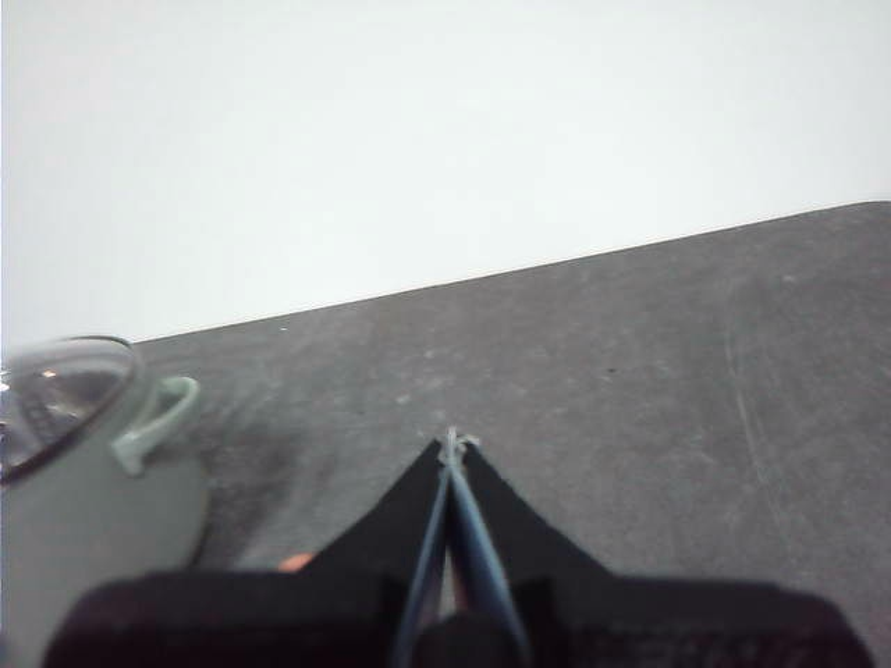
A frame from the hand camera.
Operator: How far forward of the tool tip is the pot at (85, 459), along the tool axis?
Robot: ~0.173 m
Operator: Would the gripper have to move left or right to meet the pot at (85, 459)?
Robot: left
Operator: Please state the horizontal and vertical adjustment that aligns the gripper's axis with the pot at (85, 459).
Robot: 0.196 m left, 0.112 m down
